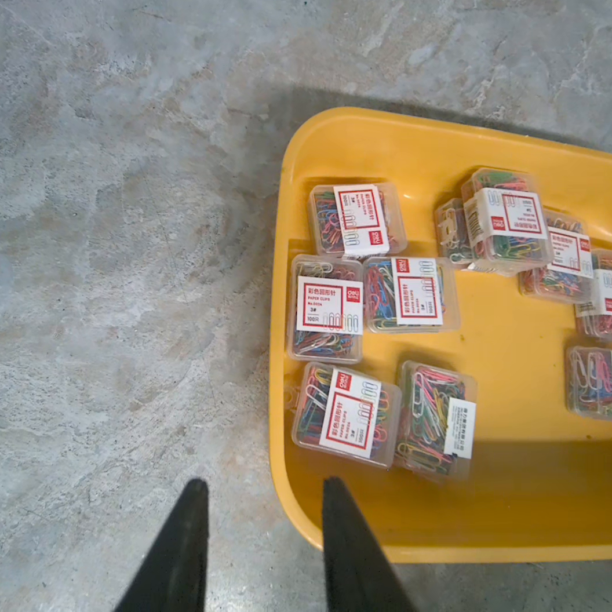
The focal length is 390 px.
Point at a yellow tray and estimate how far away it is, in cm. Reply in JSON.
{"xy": [574, 487], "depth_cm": 30.8}
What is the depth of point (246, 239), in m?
0.296
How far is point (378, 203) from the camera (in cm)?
29.9
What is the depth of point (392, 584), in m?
0.063
